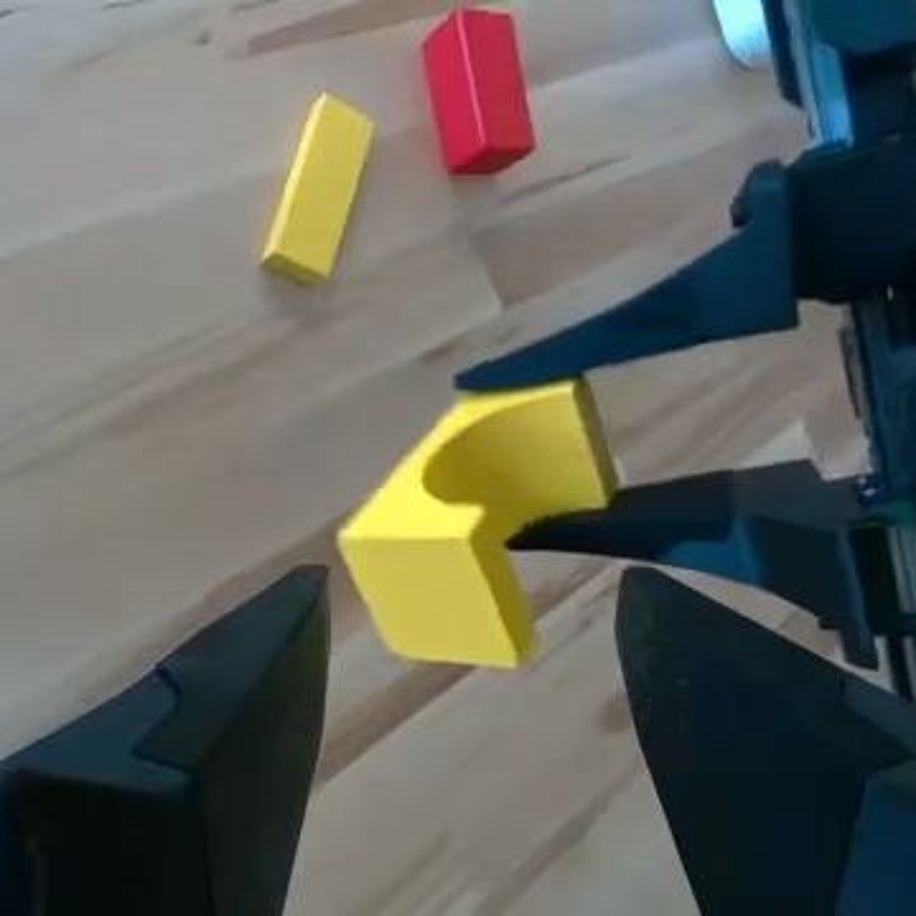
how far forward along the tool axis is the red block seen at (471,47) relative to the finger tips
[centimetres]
29.0 centimetres
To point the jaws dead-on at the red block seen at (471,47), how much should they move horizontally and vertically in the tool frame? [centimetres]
Right 1.4 centimetres, then up 10.4 centimetres
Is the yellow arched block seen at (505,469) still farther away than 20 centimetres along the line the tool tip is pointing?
No
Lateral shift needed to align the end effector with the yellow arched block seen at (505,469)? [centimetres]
Right 1.1 centimetres
